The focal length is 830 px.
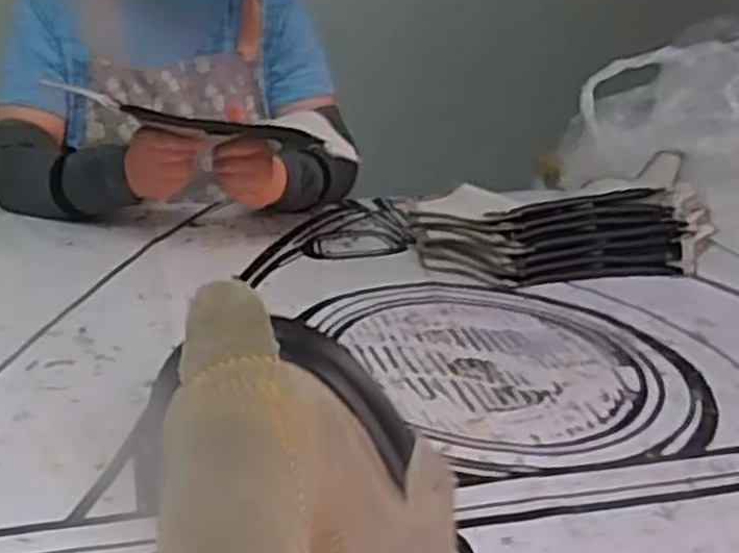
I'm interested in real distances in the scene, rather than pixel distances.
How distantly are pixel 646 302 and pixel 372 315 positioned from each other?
29.4cm

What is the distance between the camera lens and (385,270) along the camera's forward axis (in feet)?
3.306

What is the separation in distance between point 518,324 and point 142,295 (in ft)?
1.304

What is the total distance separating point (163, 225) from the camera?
108.2 centimetres

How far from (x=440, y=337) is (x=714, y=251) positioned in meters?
0.418

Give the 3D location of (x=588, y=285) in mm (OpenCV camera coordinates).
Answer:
(237, 18, 983)

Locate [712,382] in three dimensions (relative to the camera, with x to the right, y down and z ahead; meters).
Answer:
(0.303, 0.102, 0.796)

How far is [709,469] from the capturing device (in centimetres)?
67.3

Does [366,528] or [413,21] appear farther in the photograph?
[413,21]

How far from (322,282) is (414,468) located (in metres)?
0.662

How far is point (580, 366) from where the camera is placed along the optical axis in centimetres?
80.2

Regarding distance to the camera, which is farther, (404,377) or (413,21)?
(413,21)

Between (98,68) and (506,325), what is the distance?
651 mm

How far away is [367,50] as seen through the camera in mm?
2428

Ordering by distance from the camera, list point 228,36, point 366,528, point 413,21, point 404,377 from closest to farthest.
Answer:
point 366,528
point 404,377
point 228,36
point 413,21

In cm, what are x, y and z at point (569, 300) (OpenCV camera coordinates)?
(20.9, 3.3, 94.1)

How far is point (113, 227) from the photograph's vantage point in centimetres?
105.6

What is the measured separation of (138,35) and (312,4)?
4.383 feet

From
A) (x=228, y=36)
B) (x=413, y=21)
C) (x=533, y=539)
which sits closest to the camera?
(x=533, y=539)

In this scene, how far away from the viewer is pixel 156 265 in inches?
38.02

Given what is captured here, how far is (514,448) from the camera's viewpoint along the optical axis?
2.222 ft

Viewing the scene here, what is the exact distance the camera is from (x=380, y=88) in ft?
8.091

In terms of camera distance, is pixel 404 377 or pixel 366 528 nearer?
pixel 366 528
